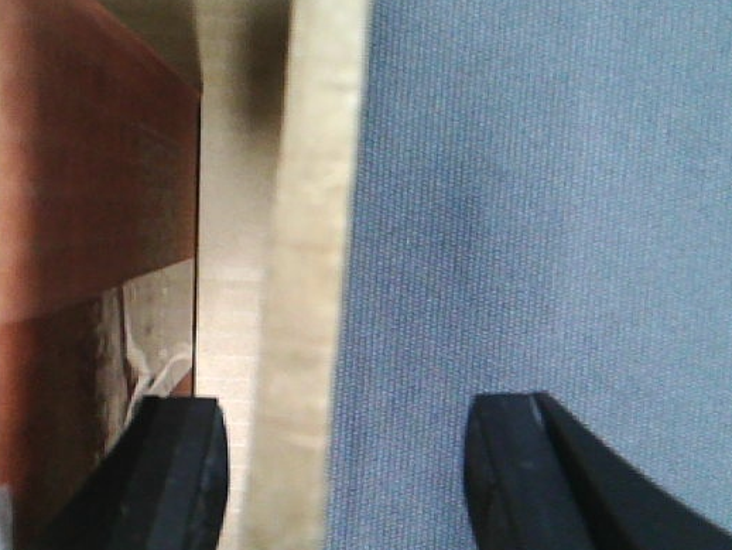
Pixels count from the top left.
The depth at the point at 287,337 is 7.4 cm.
The additional distance from the camera to the point at 721,381, beyond the point at 512,499, is 17.8 cm.
The estimated depth of the point at 288,7 from the camera is 25.6 cm.
The point at 287,337 and the point at 512,499 sit about 3.5 cm from each other.
The point at 263,67 and the point at 721,381 are 20.4 cm apart.
